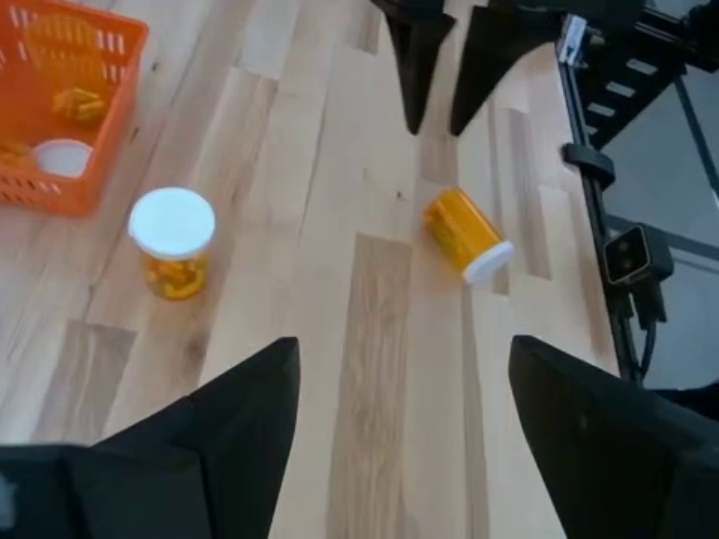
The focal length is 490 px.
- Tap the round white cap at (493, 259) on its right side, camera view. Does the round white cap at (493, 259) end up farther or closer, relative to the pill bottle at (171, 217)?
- Closer
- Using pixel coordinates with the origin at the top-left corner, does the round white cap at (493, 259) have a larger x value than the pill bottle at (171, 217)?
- Yes
